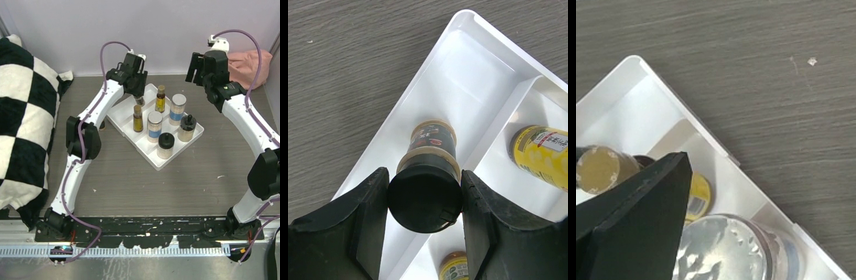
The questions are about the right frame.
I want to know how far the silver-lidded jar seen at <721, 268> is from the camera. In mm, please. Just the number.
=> 256
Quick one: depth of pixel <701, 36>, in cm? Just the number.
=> 47.0
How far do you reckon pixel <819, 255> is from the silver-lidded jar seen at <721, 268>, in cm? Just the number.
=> 12.2
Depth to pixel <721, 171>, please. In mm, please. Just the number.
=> 427
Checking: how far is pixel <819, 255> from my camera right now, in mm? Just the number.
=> 352
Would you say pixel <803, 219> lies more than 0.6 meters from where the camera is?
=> no
